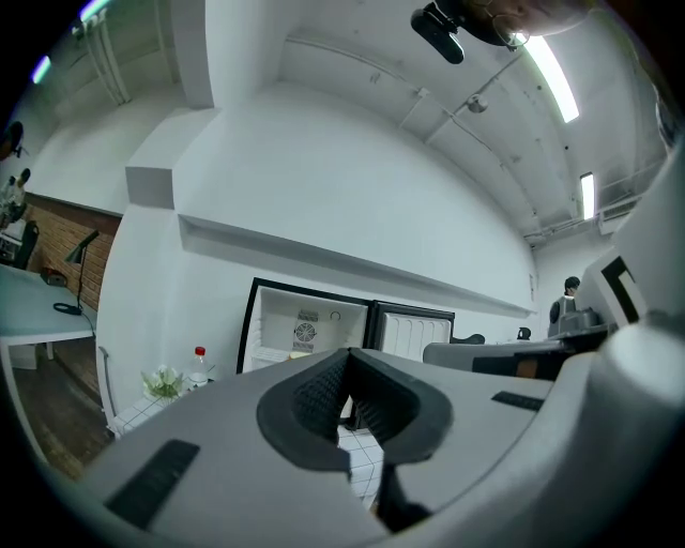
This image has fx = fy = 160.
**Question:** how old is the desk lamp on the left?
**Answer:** can't tell its age from the photo.

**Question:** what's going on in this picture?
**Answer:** it's a fisheye view from a gripper with dark jaws in a white-walled room, facing an open mini fridge with a bottle and a green plant nearby.

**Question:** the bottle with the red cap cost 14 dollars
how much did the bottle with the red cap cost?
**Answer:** it cost 14 dollars.

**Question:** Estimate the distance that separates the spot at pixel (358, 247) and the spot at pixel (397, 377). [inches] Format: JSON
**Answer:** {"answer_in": 31.9}

